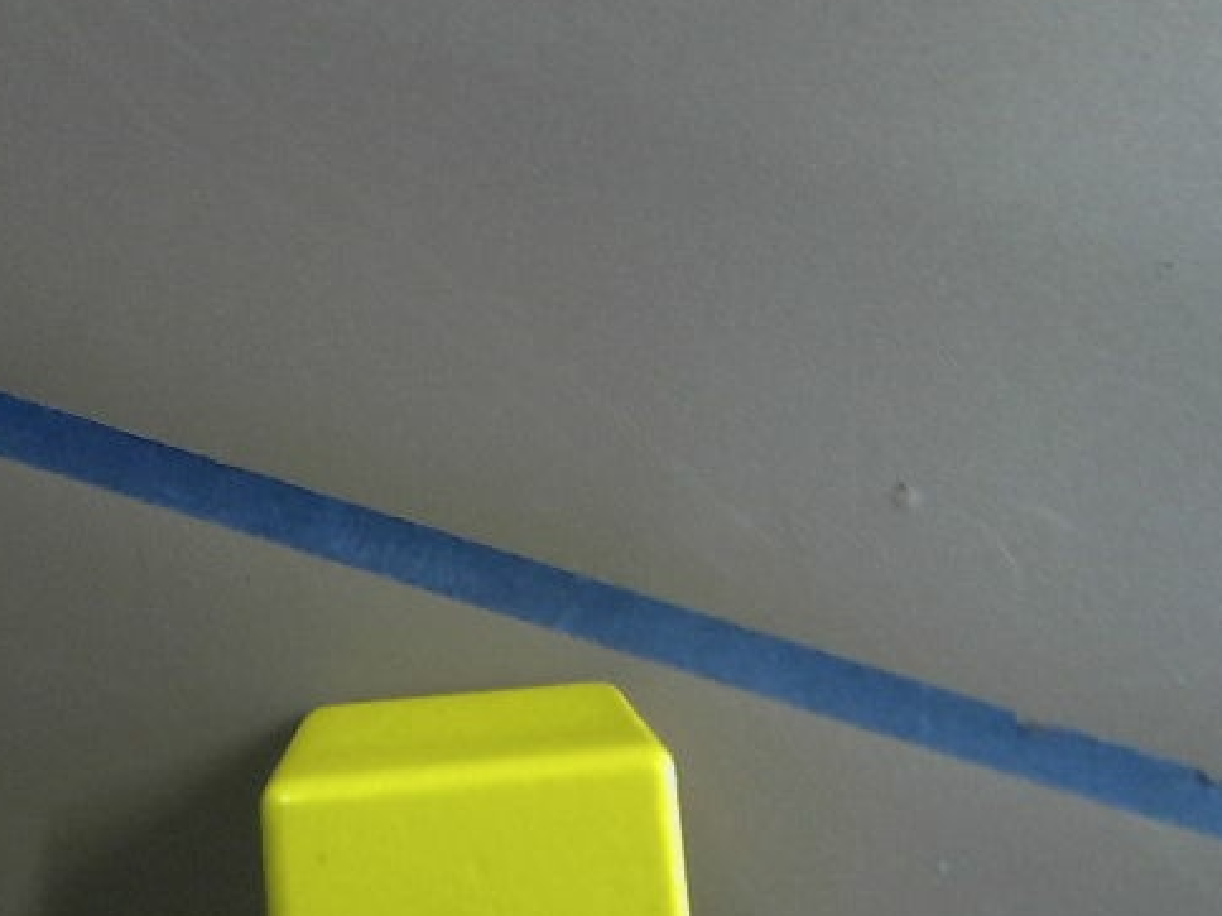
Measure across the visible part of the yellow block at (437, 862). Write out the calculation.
Real span ~ 4.8 cm
Endpoints: (269, 876), (679, 844)
Span in the image = sqrt((679 - 269)**2 + (876 - 844)**2) = 411 px
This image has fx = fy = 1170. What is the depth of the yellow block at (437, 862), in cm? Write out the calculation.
Depth = focal length * real span / span in the image = 1170 * 4.8 / 411 = 13.7 cm
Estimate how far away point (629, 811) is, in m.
0.138
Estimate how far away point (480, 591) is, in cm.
18.7
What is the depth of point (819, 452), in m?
0.188
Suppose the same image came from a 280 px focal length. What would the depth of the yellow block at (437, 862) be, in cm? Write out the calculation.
Depth = focal length * real span / span in the image = 280 * 4.8 / 411 = 3.3 cm
